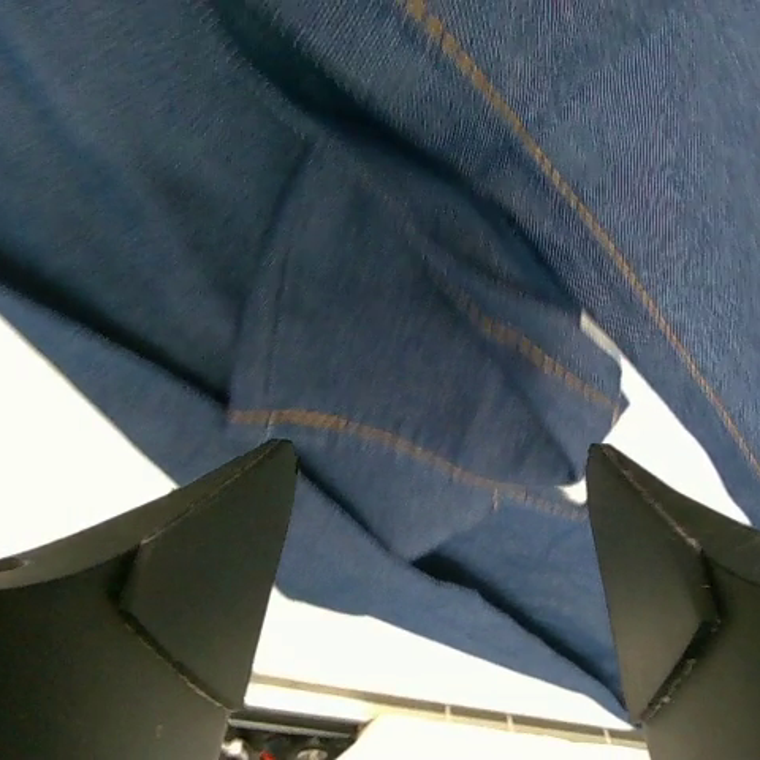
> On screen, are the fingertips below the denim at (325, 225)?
Yes.
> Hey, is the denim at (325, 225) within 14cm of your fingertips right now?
Yes.
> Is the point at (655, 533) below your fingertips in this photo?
Yes.
